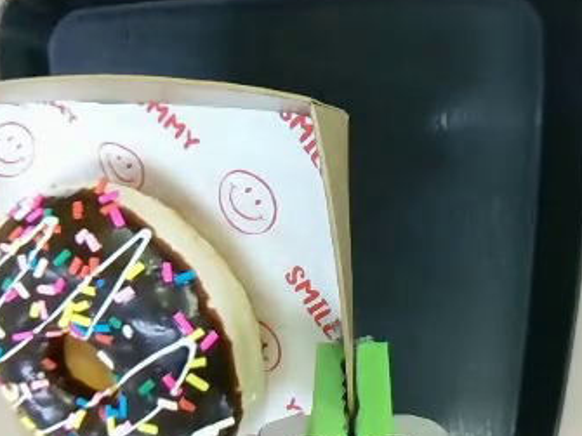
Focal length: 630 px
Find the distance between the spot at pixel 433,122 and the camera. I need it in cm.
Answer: 29.3
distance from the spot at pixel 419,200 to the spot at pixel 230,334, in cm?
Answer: 17.7
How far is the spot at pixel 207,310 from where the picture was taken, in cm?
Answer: 14.8
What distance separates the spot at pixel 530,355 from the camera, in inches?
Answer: 12.5
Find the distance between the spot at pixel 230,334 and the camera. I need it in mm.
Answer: 151
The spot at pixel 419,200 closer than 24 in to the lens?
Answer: yep
